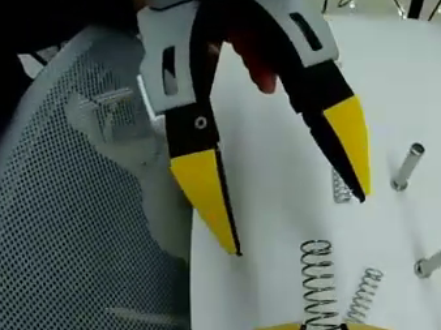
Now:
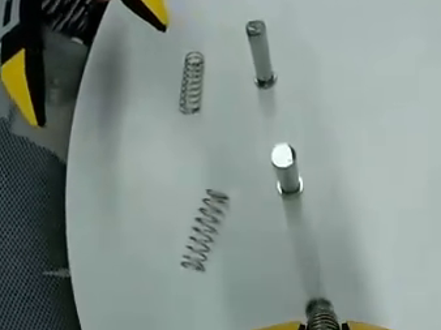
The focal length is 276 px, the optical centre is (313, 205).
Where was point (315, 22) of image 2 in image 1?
[427, 139]
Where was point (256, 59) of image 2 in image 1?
[407, 172]
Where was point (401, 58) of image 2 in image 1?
out of view
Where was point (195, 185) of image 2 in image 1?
[352, 265]
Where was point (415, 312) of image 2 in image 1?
out of view
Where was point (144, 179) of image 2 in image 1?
[301, 253]
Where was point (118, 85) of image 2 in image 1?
[257, 158]
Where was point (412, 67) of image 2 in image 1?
out of view
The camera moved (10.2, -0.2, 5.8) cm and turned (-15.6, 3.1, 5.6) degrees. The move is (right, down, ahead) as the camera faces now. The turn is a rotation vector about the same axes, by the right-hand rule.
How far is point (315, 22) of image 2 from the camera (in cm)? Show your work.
Match in image 1: (427, 139)
Lens distortion: too large to triangulate
Estimated depth ≈ 20.5 cm
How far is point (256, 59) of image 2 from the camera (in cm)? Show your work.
Match in image 1: (407, 172)
Lens distortion: too large to triangulate
Estimated depth ≈ 16.2 cm
